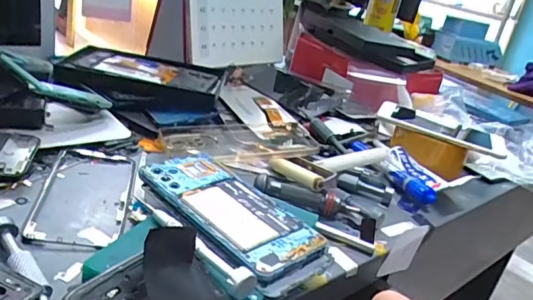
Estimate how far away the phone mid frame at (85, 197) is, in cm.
39.2
